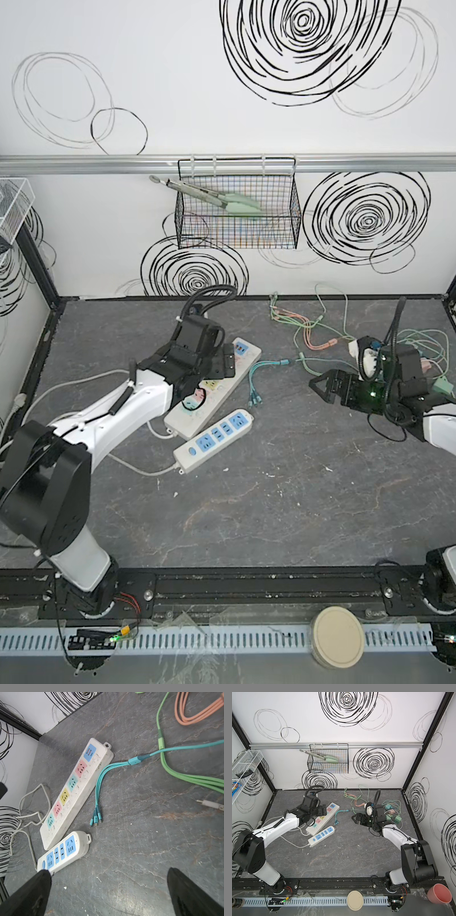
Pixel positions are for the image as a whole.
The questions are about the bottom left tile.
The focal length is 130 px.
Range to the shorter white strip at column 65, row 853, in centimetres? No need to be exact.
Roughly 28 centimetres.
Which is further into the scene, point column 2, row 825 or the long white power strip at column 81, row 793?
The more distant is point column 2, row 825.
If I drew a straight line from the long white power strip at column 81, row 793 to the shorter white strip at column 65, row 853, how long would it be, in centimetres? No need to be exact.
Approximately 13 centimetres.
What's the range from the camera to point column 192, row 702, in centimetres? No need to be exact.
20 centimetres, roughly.
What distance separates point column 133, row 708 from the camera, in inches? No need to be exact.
Close to 11 inches.
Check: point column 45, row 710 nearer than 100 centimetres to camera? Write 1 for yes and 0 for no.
1
